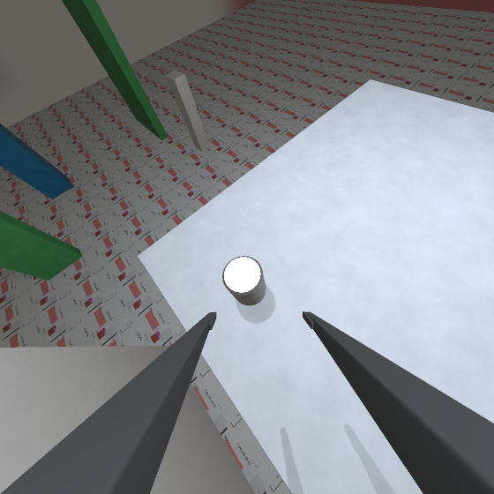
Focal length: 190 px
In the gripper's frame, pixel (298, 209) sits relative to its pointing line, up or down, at 15 cm up.
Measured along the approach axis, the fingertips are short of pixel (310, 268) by 29 cm.
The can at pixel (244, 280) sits 18 cm from the gripper's fingertips.
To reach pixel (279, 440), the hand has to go right.
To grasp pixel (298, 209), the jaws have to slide right.
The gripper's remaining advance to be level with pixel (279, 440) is 16 cm.
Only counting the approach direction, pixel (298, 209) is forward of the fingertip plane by 37 cm.
